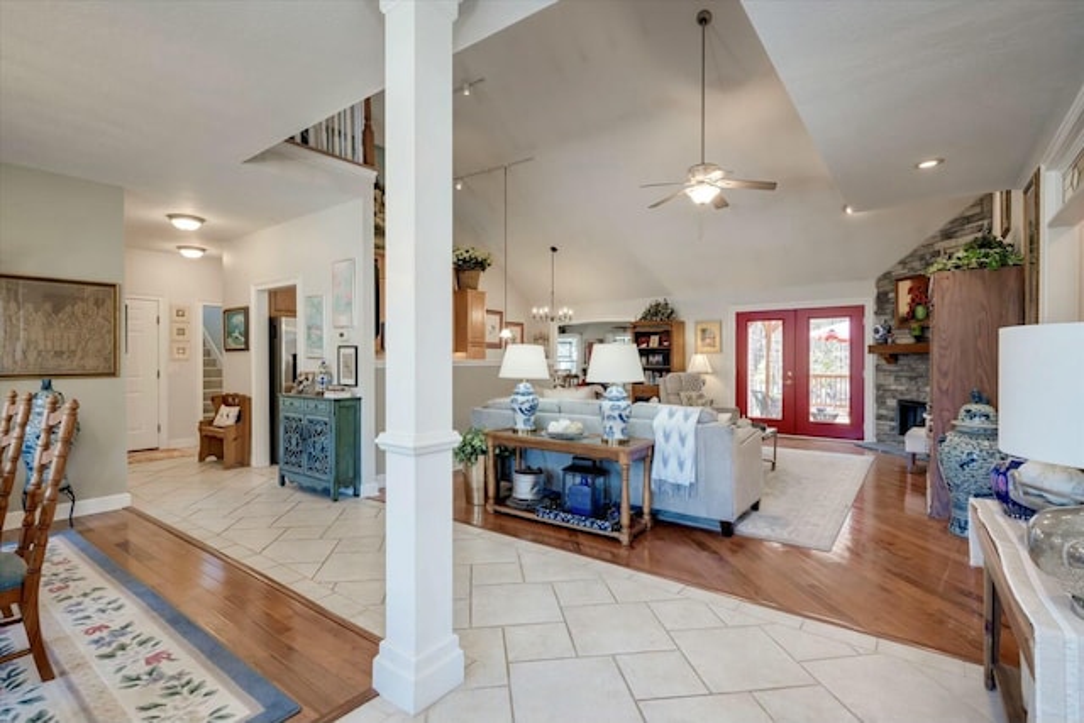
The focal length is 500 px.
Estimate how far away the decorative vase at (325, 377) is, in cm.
481.2
